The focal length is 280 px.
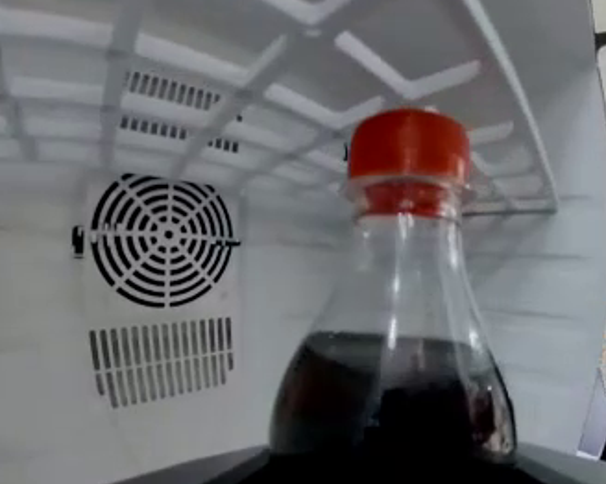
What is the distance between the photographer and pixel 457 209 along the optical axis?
0.09m

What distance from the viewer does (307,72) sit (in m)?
0.22

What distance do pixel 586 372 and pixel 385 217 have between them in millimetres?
173

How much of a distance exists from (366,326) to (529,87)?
0.22 meters

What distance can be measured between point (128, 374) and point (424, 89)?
20.0cm

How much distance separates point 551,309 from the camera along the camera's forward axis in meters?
0.13

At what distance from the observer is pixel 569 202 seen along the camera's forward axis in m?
0.13

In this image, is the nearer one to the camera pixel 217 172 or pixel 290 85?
pixel 217 172

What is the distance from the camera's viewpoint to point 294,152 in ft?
0.41

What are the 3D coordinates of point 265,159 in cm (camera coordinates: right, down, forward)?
(-1.9, -4.0, 14.2)

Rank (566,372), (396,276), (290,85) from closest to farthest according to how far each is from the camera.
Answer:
(396,276), (566,372), (290,85)

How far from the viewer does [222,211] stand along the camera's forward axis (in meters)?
0.18

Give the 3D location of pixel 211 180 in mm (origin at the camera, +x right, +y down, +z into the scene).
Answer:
(-51, -35, 163)

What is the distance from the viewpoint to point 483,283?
6.79 inches

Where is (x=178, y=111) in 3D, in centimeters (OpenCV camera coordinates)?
(-4.2, -4.4, 9.4)

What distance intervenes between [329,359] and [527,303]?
157mm

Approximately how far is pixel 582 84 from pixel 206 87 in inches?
10.15

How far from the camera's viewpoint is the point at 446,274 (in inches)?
3.17

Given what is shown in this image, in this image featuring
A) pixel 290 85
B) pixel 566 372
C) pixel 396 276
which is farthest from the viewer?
pixel 290 85

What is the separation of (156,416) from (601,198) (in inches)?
12.60

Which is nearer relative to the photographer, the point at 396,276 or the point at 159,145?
the point at 396,276

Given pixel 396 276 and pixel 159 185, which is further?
pixel 159 185

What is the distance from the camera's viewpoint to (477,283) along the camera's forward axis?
0.577 feet
